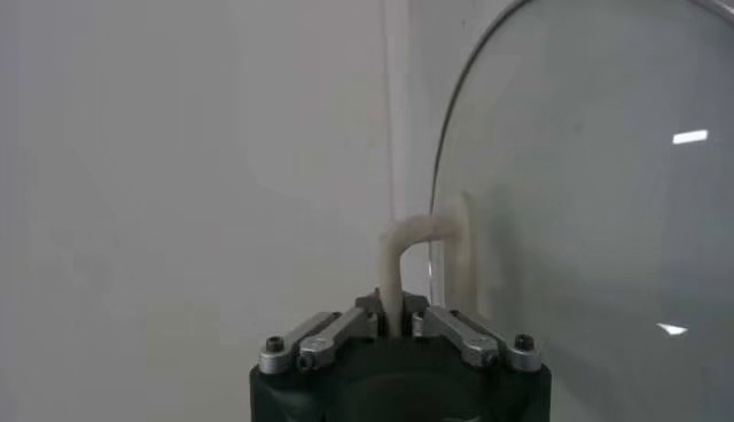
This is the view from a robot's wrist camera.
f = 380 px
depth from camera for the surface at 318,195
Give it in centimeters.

Approx. 52.6 centimeters.

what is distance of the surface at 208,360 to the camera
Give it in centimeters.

Approx. 48.8 centimeters.

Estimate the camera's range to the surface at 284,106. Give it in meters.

Approx. 0.526 meters.

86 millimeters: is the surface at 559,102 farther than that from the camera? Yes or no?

Yes.

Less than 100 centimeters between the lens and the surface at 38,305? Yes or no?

Yes.

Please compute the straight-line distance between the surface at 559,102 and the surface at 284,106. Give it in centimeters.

Approx. 42.3 centimeters.

